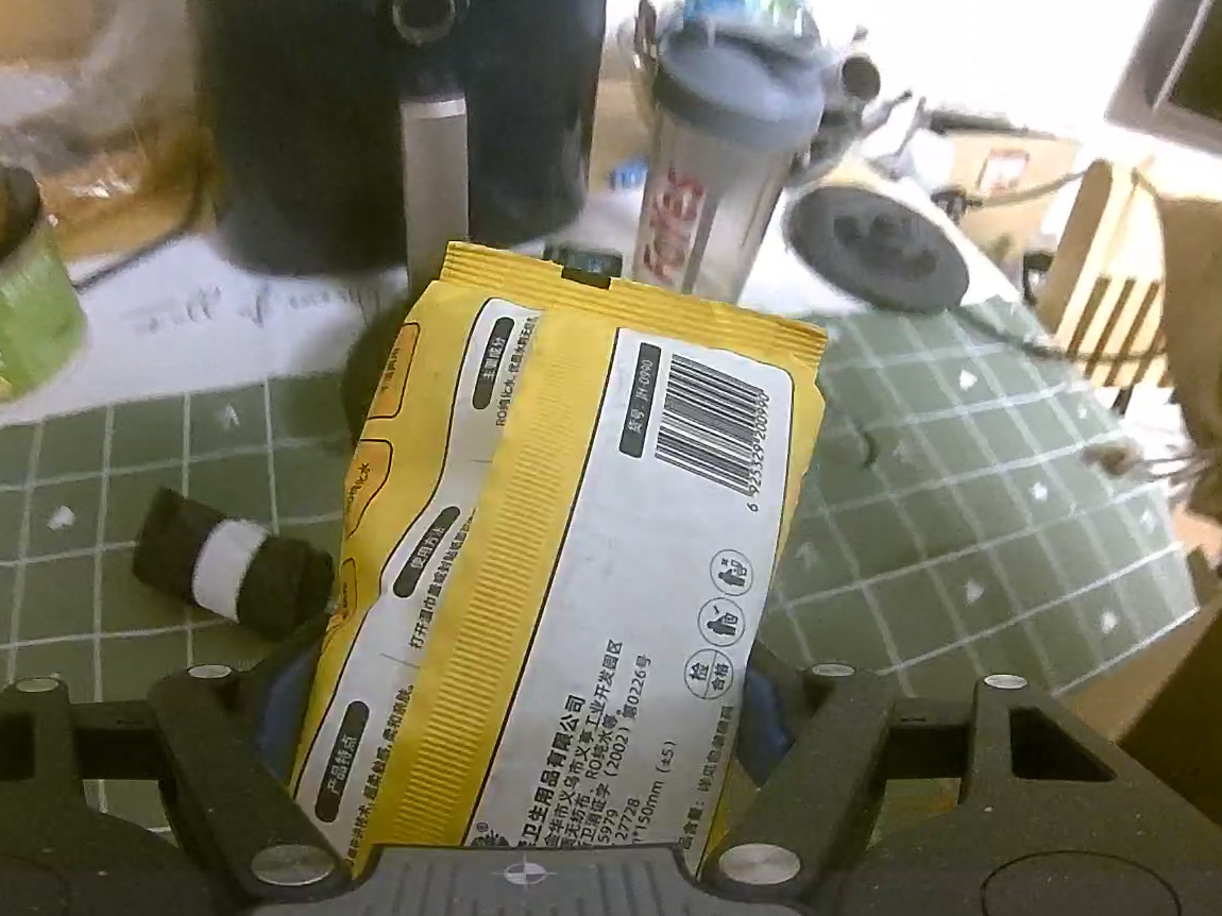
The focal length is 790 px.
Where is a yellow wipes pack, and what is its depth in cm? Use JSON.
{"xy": [562, 549], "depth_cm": 11.7}
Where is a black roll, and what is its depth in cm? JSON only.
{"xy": [233, 564], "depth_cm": 31.7}
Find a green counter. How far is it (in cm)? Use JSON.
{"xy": [30, 464], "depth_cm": 37.4}
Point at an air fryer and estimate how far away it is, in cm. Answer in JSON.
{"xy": [402, 60], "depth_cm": 34.9}
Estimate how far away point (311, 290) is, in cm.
46.8
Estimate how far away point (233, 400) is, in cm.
41.2
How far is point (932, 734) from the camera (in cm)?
8.4
